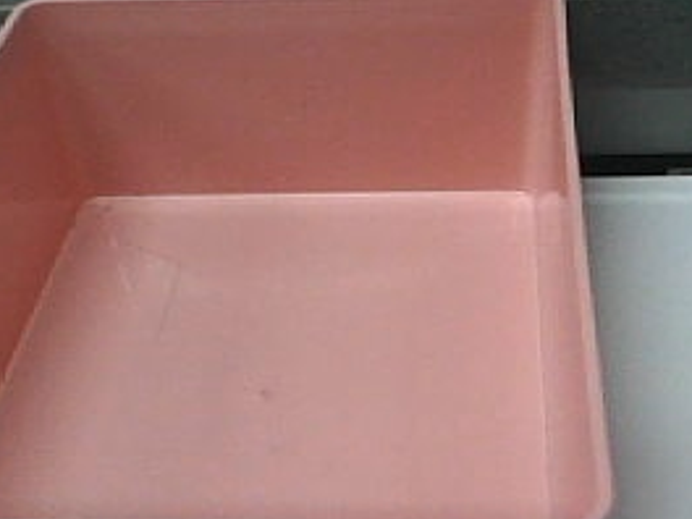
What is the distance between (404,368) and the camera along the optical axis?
20.30 inches

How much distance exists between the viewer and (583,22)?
579mm

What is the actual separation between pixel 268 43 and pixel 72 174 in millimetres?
115

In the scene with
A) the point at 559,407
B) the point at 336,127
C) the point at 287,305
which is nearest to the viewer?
the point at 559,407

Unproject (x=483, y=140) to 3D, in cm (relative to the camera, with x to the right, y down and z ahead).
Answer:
(6.4, -5.5, 59.8)

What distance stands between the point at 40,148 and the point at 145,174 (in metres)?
0.058

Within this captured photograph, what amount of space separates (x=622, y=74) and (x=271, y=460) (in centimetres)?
25.0

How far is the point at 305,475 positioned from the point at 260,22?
21.0 cm

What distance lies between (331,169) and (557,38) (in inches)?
5.23

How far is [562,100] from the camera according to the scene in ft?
1.590

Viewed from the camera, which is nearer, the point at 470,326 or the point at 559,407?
the point at 559,407

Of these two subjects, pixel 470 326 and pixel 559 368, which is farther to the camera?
pixel 470 326

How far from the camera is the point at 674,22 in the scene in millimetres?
574

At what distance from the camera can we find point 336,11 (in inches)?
22.29

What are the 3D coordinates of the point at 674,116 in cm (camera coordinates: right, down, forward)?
(15.6, -6.8, 61.5)

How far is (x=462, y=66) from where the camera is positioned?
1.895ft

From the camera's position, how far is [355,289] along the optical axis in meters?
0.559

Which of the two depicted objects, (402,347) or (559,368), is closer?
(559,368)

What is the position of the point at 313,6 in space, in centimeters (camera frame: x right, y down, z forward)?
(-1.4, -10.9, 56.6)

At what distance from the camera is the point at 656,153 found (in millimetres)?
631

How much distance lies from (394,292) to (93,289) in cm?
13.3

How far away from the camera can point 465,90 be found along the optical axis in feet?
1.917

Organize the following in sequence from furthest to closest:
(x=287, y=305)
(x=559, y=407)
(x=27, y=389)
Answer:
(x=287, y=305)
(x=27, y=389)
(x=559, y=407)
